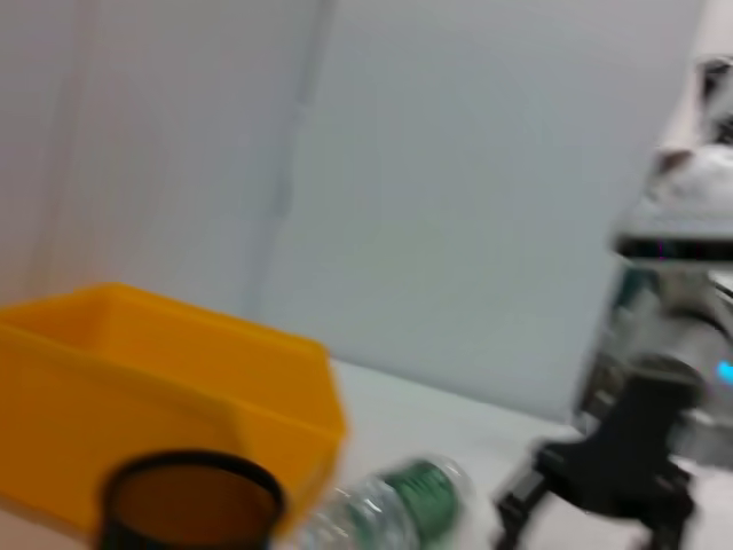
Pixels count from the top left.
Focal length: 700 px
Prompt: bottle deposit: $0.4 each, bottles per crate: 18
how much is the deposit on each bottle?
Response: the deposit is $0.4 per bottle.

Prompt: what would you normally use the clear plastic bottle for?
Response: holding drinks like water

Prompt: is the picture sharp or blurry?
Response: pretty blurry

Prompt: Verify: the surface at (472, 369) has smaller depth from the camera than the point @ (188, 499). Reply YES or NO.
Response: NO

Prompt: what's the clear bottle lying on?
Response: a white tabletop

